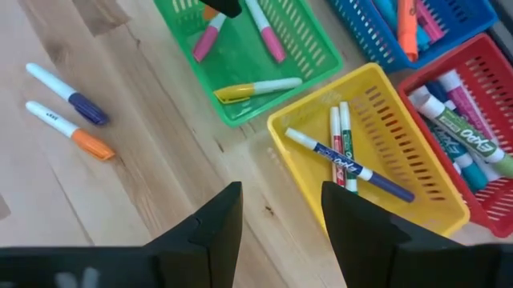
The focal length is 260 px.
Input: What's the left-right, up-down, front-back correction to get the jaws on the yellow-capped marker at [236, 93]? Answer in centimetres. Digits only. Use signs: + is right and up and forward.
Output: -3.1, 1.6, 14.8
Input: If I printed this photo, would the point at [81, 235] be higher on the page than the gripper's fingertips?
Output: no
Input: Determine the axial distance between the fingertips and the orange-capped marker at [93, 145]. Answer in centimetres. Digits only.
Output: 11.6
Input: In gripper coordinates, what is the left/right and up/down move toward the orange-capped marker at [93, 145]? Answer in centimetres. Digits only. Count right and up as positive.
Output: -15.5, -2.4
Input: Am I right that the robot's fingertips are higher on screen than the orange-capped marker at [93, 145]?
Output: no
